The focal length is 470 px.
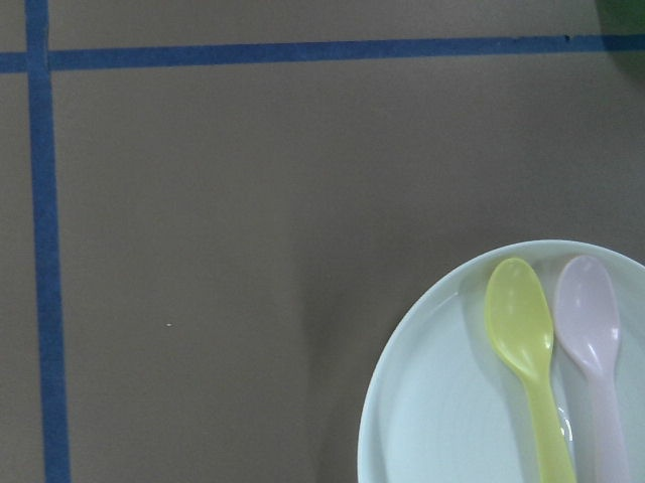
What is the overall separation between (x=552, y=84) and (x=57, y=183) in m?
0.250

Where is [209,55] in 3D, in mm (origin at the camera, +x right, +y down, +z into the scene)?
(-54, -90, 223)

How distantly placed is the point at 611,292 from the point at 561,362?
0.040 m

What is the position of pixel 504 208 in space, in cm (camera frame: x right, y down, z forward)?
(9.1, -1.8, 23.6)

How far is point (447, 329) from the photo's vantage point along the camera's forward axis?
21.5cm

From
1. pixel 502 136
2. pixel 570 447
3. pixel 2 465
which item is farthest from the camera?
pixel 502 136

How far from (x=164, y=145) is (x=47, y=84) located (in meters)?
0.058

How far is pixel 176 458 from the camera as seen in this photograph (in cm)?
20.1

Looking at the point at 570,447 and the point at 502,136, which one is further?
the point at 502,136

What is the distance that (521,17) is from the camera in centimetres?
25.1

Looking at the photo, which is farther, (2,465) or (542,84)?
(542,84)

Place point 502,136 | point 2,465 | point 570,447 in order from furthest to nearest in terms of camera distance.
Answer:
1. point 502,136
2. point 570,447
3. point 2,465

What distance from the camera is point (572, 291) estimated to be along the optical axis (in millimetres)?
217

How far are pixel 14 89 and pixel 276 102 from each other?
0.117 m

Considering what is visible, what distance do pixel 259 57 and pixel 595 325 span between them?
202 mm

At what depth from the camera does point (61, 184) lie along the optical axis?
20.7cm

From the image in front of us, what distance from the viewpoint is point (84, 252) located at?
0.672 ft

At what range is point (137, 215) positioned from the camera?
21.0 centimetres

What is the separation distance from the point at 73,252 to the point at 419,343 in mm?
158

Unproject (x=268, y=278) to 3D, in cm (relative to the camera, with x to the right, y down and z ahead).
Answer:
(-2.5, 1.6, 21.5)

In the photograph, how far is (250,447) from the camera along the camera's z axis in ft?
0.675

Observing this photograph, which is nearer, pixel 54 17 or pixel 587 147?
pixel 54 17

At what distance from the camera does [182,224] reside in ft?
0.697
